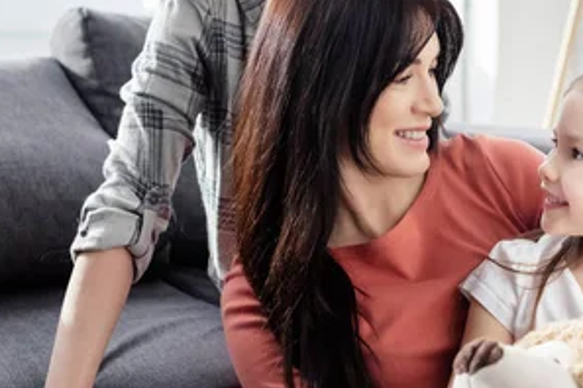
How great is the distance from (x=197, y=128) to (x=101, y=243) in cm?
30

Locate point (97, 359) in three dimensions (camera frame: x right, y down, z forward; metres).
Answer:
(-0.22, 0.19, 1.34)

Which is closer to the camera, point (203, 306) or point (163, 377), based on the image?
point (163, 377)

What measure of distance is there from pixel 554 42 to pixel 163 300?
87.4 inches

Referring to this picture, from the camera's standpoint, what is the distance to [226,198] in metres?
1.52

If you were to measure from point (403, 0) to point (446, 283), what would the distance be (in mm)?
304

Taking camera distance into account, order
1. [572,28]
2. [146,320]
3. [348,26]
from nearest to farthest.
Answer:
1. [348,26]
2. [146,320]
3. [572,28]

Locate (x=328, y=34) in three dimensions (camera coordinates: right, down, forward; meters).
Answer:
(0.04, -0.17, 1.22)

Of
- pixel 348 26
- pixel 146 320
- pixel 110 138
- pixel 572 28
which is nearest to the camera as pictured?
pixel 348 26

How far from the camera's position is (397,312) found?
123 centimetres

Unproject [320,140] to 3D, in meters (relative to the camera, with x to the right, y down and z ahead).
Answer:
(0.03, -0.06, 1.23)

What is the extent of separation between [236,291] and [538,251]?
35 centimetres

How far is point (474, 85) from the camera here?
3.47 meters

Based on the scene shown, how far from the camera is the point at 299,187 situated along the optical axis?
125cm

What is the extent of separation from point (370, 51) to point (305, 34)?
0.07m

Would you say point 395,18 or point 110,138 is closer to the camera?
point 395,18

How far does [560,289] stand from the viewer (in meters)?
1.17

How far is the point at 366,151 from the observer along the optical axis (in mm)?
1234

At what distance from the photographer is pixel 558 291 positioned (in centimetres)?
117

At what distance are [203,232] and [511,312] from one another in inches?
32.7

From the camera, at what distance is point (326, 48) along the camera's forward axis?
1.21 metres

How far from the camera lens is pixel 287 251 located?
1.25 metres

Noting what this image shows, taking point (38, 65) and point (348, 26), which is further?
point (38, 65)
